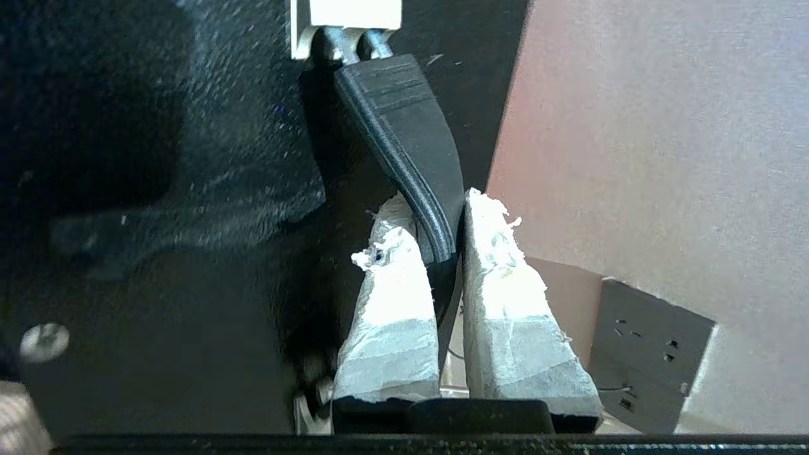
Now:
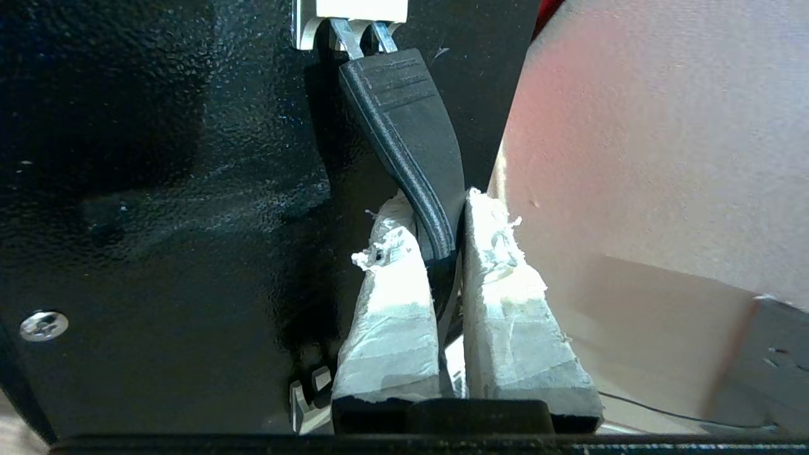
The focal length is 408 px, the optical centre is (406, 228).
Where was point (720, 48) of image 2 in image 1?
[554, 88]
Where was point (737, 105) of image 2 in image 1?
[569, 128]
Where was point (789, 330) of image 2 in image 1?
[626, 304]
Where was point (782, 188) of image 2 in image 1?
[603, 190]
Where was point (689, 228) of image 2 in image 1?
[555, 224]
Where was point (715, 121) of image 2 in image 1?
[558, 140]
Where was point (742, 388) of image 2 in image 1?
[606, 358]
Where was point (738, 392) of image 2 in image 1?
[605, 361]
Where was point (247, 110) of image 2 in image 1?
moved
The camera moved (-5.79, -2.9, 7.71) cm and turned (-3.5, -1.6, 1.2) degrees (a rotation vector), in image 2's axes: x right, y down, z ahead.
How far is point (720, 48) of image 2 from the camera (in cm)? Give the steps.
In image 1: (554, 88)
Lens distortion: small
Without the rotation = (554, 88) rotated by (3.5, 1.6, -1.2) degrees = (567, 54)
Parallax in x = 567 - 720 = -153 px
Pixels from centre = 567 - 406 = 161 px
Depth = (focal length * move right - pixels from centre * move ahead) / parallax = (408 * (-5.79) - 161 * 7.71) / (-153) = (-2362.32 - 1241.31) / (-153) = -3603.63 / (-153) = 23.6 cm
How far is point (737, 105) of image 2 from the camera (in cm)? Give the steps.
In image 1: (569, 128)
Lens distortion: small
Without the rotation = (569, 128) rotated by (3.5, 1.6, -1.2) degrees = (583, 96)
Parallax in x = 583 - 737 = -154 px
Pixels from centre = 583 - 406 = 177 px
Depth = (focal length * move right - pixels from centre * move ahead) / parallax = (408 * (-5.79) - 177 * 7.71) / (-154) = (-2362.32 - 1364.67) / (-154) = -3726.99 / (-154) = 24.2 cm
